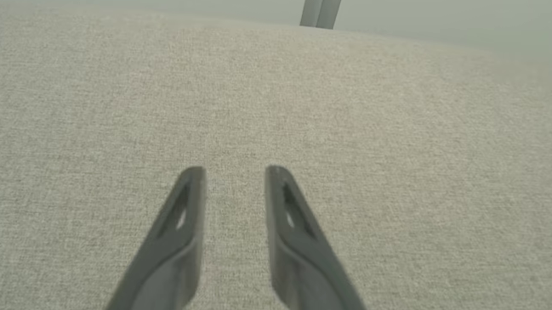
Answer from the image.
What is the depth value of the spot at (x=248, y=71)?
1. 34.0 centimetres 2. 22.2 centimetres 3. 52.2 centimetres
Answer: 1
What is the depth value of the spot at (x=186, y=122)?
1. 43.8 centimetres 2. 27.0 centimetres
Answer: 2
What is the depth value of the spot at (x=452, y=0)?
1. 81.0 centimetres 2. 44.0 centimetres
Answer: 1
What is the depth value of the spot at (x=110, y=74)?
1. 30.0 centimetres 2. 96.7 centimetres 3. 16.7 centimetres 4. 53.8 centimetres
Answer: 1
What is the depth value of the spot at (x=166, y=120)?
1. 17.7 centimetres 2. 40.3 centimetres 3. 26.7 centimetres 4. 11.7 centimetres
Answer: 3
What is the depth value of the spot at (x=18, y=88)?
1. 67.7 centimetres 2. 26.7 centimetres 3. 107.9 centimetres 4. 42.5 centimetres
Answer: 2
